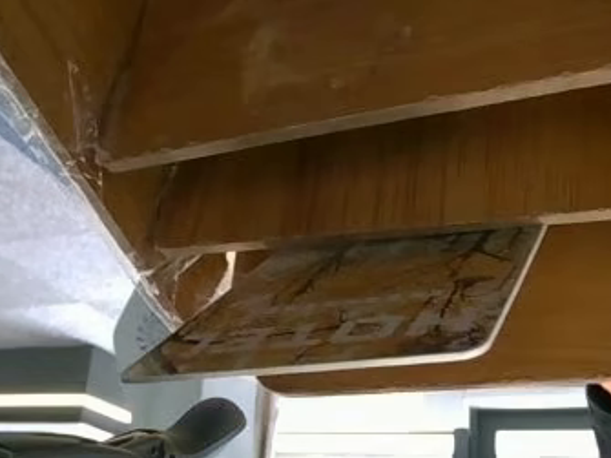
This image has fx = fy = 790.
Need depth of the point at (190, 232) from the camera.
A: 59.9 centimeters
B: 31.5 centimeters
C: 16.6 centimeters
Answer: C
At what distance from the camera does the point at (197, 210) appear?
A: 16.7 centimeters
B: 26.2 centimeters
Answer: A
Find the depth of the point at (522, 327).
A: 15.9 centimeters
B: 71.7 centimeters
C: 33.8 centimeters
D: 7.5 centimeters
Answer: A
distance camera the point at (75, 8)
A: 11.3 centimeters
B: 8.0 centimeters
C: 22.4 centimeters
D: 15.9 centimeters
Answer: D
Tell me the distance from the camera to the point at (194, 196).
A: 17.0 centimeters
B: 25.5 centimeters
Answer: A
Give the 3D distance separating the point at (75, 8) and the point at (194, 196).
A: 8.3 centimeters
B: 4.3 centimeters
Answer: B
